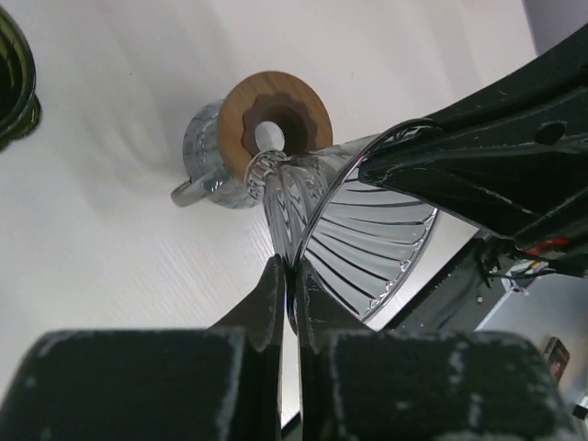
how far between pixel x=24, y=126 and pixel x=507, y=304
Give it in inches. around 28.4 in
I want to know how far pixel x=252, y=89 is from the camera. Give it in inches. around 10.7 in
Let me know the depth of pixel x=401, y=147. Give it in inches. around 6.4 in
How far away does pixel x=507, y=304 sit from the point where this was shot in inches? around 24.9 in
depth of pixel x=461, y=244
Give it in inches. around 22.4 in
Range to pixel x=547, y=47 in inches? around 27.2 in
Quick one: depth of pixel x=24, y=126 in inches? around 11.1 in
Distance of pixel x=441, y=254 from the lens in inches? around 21.4 in
